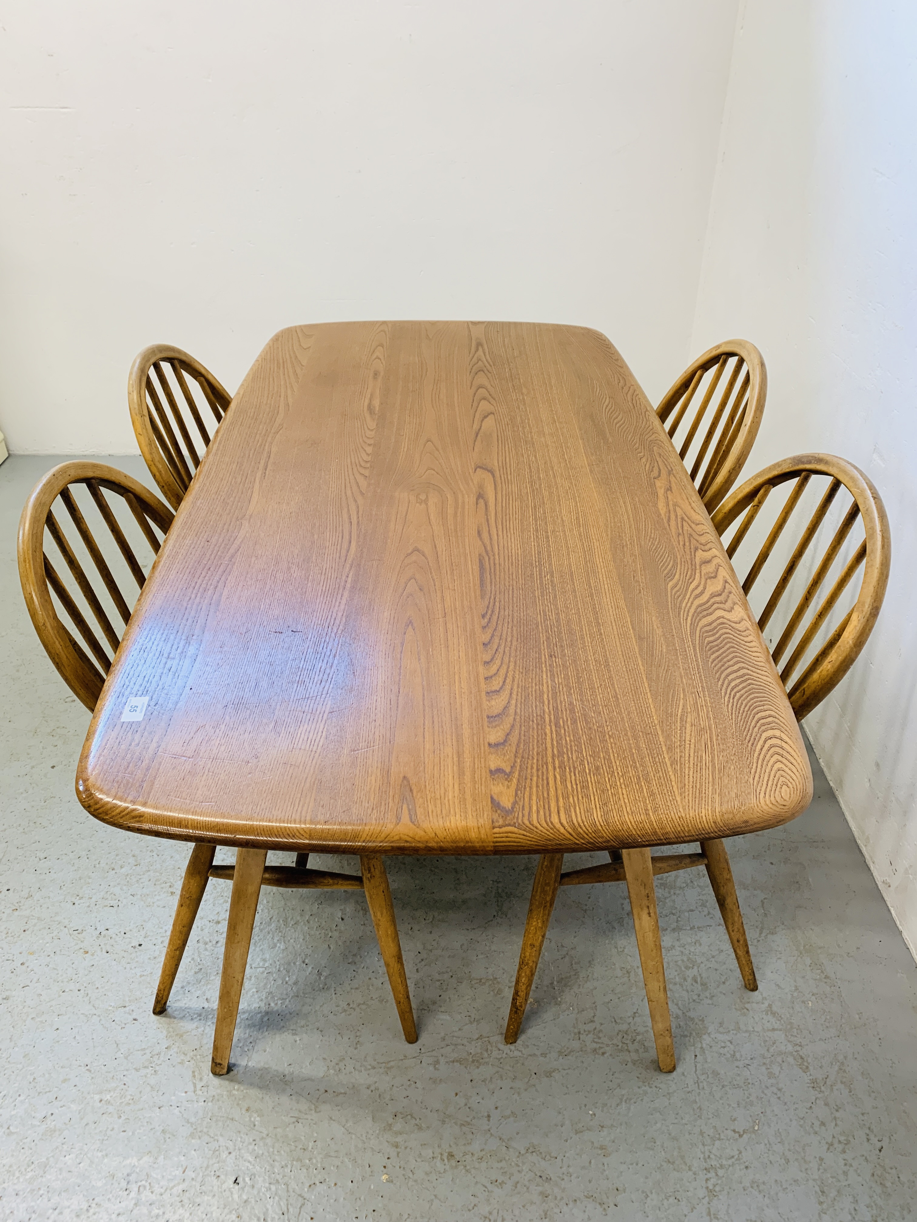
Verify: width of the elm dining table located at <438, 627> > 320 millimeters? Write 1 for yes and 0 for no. 1
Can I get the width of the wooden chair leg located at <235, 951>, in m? 0.030 meters
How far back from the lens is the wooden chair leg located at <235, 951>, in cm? 140.3 centimeters
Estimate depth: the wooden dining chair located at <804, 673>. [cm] 138.7 centimeters
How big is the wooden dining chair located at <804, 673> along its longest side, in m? 0.929 meters
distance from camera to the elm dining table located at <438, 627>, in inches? 49.7 inches
